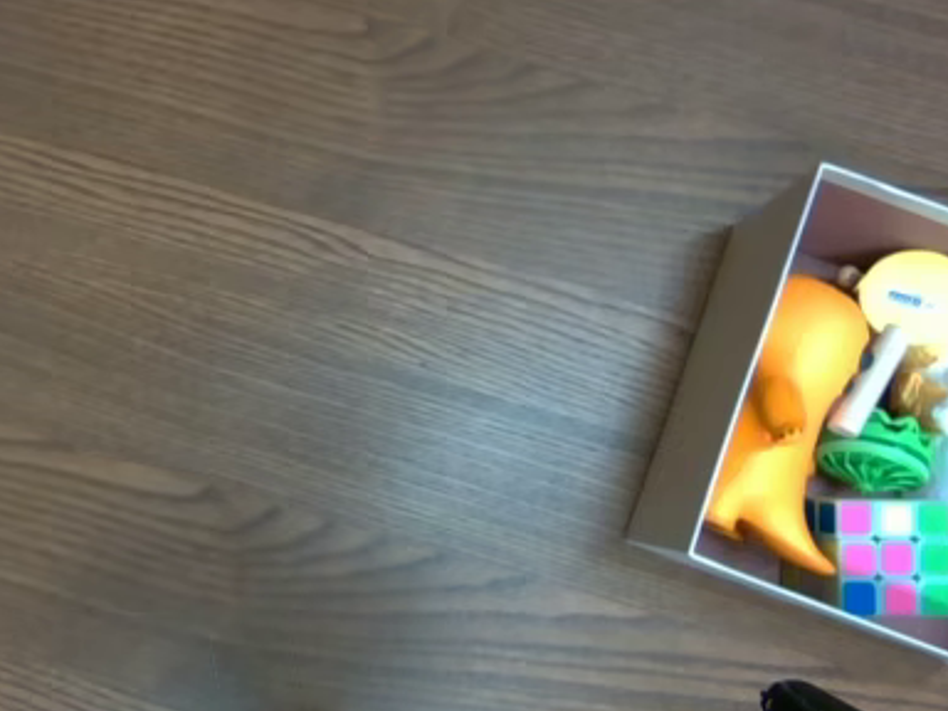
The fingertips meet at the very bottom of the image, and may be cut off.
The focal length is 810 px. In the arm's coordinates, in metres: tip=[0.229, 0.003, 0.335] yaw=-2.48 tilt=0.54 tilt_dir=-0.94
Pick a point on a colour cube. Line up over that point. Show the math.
Colour cube: at (887, 536)
Spot straight below the gripper: (355, 540)
Gap right in the picture ≈ 0.254 m
Gap up in the picture ≈ 0.006 m
Picture right, in the arm's axes = (cos(yaw), sin(yaw)) = (cos(-2.48), sin(-2.48)) = (-0.789, -0.614)
Picture up, in the arm's axes = (-sin(yaw), cos(yaw)) = (0.614, -0.789)
Move = gap right × picture right + gap up × picture up = 0.254 × (-0.789, -0.614) + 0.006 × (0.614, -0.789) = (-0.197, -0.161) m
New position = tip + move = (0.229, 0.003) + (-0.197, -0.161) = (0.032, -0.158) m
Distance to move = √((-0.197)² + (-0.161)²) = 0.254 m
Lined up to begin with (within 0.02 m)? 0.254 ≥ 0.02, so no
